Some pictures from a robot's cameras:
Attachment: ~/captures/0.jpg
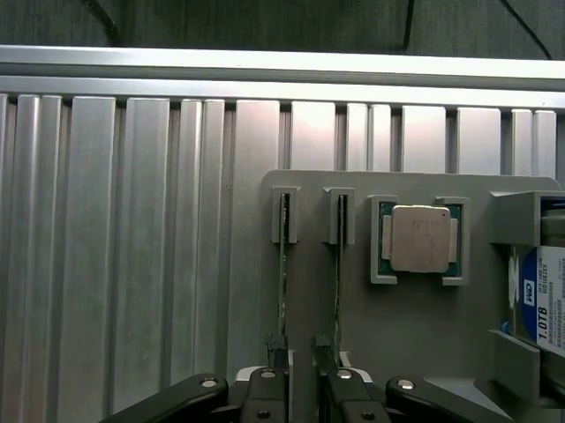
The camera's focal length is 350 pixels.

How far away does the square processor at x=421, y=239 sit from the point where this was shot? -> Depth: 224 millimetres.
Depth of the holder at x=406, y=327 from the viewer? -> 236 millimetres, roughly.
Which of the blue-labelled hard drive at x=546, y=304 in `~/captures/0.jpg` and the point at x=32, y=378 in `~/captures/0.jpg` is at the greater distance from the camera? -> The point at x=32, y=378 in `~/captures/0.jpg` is deeper.
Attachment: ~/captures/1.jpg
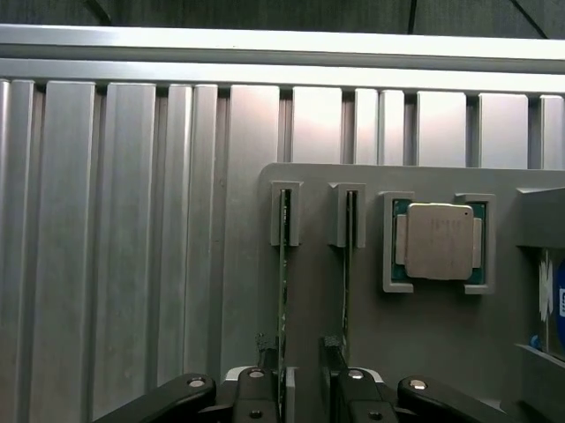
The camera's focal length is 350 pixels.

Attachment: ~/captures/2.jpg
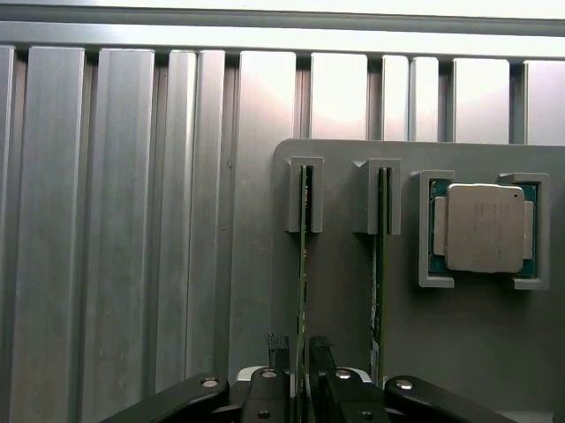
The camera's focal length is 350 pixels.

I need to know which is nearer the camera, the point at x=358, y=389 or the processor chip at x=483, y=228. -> The point at x=358, y=389, by the look of it.
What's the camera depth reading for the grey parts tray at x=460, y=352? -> 180 millimetres from the camera.
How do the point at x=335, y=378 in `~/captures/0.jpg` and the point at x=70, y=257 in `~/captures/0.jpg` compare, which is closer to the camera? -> The point at x=335, y=378 in `~/captures/0.jpg`, it seems.
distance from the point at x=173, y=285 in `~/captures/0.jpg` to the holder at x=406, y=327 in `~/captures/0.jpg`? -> Just about 164 millimetres.
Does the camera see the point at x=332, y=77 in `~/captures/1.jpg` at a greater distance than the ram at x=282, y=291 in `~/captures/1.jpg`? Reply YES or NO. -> YES
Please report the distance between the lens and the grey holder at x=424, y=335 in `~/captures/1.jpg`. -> It's roughly 209 millimetres from the lens.
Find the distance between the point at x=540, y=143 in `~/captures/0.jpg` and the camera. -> Roughly 248 millimetres from the viewpoint.
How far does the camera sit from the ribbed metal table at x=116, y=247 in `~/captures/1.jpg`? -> Around 217 millimetres.
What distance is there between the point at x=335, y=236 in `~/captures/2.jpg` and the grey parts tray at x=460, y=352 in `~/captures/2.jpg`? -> Looks like 89 millimetres.
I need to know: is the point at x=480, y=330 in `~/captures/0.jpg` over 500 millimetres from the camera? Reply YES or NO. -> NO
